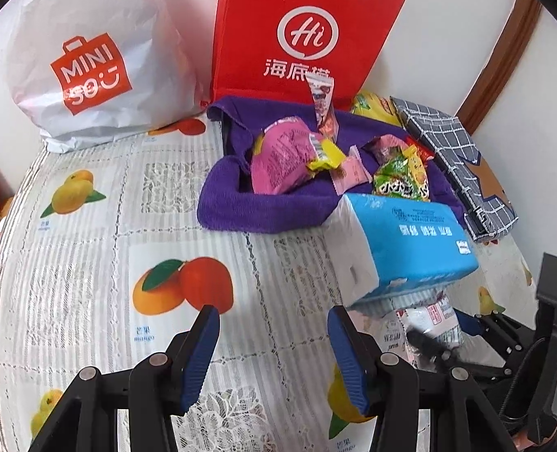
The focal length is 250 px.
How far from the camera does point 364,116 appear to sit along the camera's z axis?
1.280ft

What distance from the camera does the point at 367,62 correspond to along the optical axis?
1.011ft

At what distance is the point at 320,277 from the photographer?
221mm

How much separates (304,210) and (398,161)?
0.14 m

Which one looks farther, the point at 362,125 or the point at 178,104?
the point at 362,125

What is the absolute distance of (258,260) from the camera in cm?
21.7

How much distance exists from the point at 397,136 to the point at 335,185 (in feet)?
0.72

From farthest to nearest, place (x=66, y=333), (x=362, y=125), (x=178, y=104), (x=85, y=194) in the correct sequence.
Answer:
(x=362, y=125), (x=178, y=104), (x=85, y=194), (x=66, y=333)

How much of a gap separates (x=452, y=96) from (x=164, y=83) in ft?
2.32

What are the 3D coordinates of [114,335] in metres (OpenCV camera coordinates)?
(-0.124, 0.080, 0.147)

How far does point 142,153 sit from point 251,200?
0.17 metres

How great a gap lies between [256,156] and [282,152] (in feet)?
0.13

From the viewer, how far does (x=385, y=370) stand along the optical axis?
0.07m

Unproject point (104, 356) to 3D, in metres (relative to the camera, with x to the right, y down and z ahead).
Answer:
(-0.130, 0.094, 0.135)

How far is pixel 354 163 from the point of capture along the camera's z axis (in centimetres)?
29.2

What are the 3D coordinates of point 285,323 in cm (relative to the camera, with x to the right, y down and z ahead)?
(0.6, 7.6, 18.8)

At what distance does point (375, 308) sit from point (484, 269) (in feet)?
0.80

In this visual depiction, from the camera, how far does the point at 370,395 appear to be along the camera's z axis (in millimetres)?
61

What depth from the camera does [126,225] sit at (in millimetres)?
206

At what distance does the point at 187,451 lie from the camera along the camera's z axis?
0.11 metres

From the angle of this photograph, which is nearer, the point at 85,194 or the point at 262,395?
the point at 262,395

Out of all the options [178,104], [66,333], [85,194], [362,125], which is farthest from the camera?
[362,125]

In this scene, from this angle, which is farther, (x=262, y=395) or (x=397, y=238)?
(x=397, y=238)
